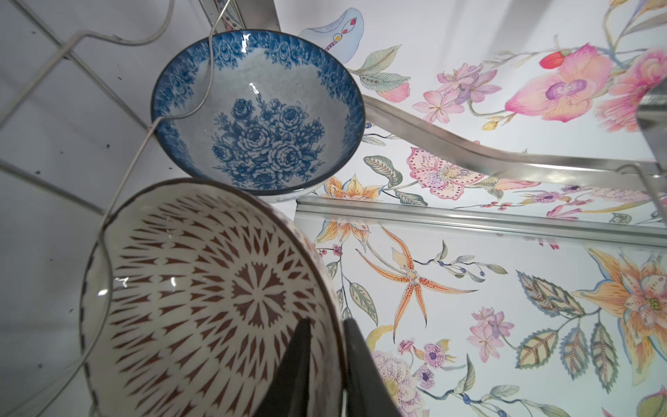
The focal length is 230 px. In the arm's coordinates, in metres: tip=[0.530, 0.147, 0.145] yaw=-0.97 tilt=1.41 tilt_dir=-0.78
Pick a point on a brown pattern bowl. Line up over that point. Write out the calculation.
Brown pattern bowl: pixel (202, 295)
Going straight down, the gripper lands at: (125, 303)
Error right in the picture ≈ 0.019 m
Error up in the picture ≈ -0.008 m (as if seen from straight overhead; perspective puts the point's pixel above the landing spot)
Picture right, in the arm's axes = (cos(yaw), sin(yaw)) = (cos(-0.97), sin(-0.97)) = (0.565, -0.825)
Picture up, in the arm's axes = (-sin(yaw), cos(yaw)) = (0.825, 0.565)
Move = error right · picture right + error up · picture up = 0.019 · (0.565, -0.825) + (-0.008) · (0.825, 0.565) = (0.004, -0.020) m
New position = tip + move = (0.530, 0.147) + (0.004, -0.020) = (0.534, 0.127) m
Length of the move = √(0.004² + (-0.020)²) = 0.02040 m
Lined up to begin with (within 0.02 m)? 0.02040 ≥ 0.02, so no
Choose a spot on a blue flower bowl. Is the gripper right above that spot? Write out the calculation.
Blue flower bowl: pixel (260, 111)
Going straight down, the gripper lands at: (125, 303)
Error right in the picture ≈ 0.105 m
Error up in the picture ≈ 0.084 m
Picture right, in the arm's axes = (cos(yaw), sin(yaw)) = (cos(-0.97), sin(-0.97)) = (0.565, -0.825)
Picture up, in the arm's axes = (-sin(yaw), cos(yaw)) = (0.825, 0.565)
Move = error right · picture right + error up · picture up = 0.105 · (0.565, -0.825) + 0.084 · (0.825, 0.565) = (0.129, -0.039) m
New position = tip + move = (0.530, 0.147) + (0.129, -0.039) = (0.659, 0.108) m
Length of the move = √(0.129² + (-0.039)²) = 0.135 m
Lined up (within 0.02 m)? 0.135 ≥ 0.02, so no
